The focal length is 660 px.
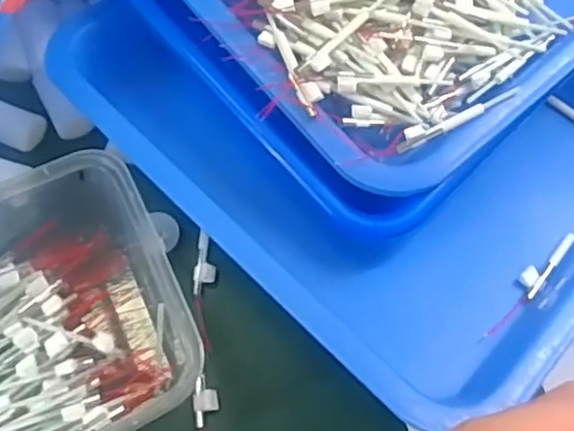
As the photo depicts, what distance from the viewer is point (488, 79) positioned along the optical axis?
307 mm

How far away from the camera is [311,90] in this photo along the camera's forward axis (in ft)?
0.963

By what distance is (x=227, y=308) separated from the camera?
0.339 meters

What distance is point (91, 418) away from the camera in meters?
0.283

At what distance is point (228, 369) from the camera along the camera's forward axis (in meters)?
0.328

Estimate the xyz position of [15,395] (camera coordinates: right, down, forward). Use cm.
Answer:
(-11.5, 7.4, 31.0)

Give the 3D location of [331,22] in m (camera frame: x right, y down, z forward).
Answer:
(0.022, -0.093, 0.307)

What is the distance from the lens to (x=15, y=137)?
36.2 centimetres

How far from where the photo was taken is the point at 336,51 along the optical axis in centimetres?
29.9

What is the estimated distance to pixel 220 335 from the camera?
1.097ft

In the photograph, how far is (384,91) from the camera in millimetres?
301
